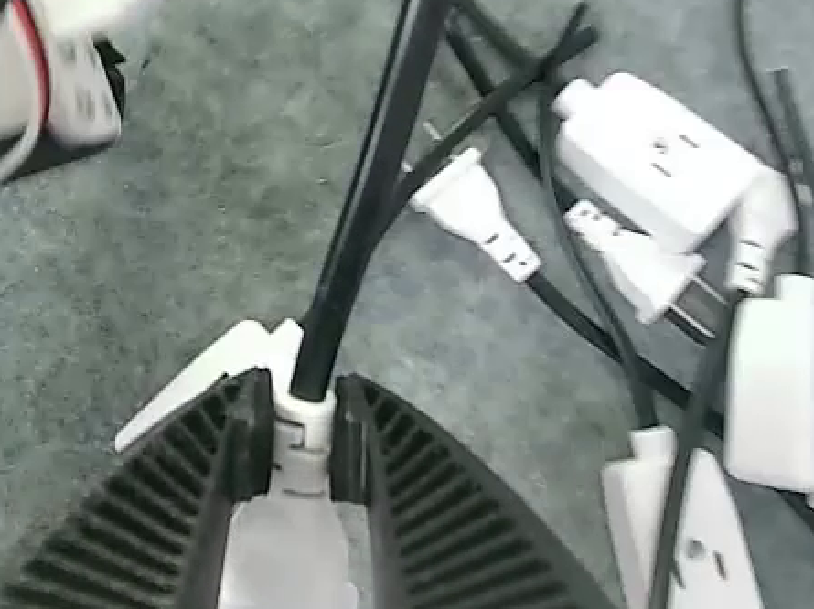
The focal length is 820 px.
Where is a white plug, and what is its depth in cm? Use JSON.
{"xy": [787, 361], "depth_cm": 22.2}
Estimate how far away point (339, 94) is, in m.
0.253
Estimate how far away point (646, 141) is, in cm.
23.5
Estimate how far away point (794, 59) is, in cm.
26.8
